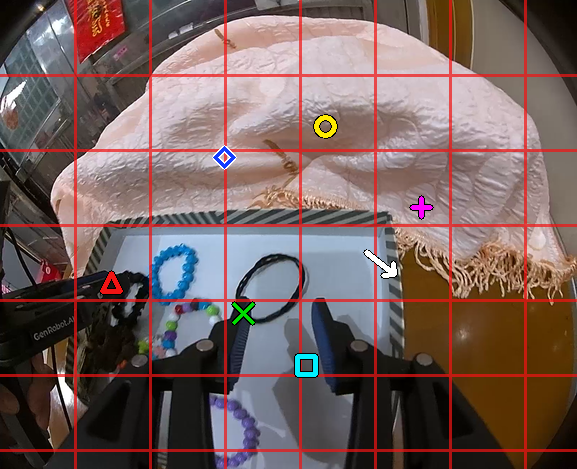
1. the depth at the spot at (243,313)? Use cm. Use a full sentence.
From where the picture was taken, the spot at (243,313) is about 10.4 centimetres away.
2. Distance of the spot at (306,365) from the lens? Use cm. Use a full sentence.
The photo places the spot at (306,365) at a depth of 14.5 centimetres.
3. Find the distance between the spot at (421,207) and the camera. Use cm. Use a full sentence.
The camera depth at the spot at (421,207) is 16.6 centimetres.
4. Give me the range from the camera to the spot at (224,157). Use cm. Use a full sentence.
The camera depth at the spot at (224,157) is 20.5 centimetres.
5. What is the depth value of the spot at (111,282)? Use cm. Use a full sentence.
The depth of the spot at (111,282) is 14.6 centimetres.
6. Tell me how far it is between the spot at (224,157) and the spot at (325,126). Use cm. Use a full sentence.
The estimated distance from the spot at (325,126) to the spot at (224,157) is 10.5 centimetres.
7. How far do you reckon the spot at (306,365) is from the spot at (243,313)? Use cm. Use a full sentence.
In the real scene, the spot at (306,365) and the spot at (243,313) are separated by 7.8 centimetres, point to point.
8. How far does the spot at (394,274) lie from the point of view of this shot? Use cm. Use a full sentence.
In this image, the depth of the spot at (394,274) is roughly 13.7 centimetres.
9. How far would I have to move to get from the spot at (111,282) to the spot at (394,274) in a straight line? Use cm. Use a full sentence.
The spot at (111,282) and the spot at (394,274) are 22.3 centimetres apart.
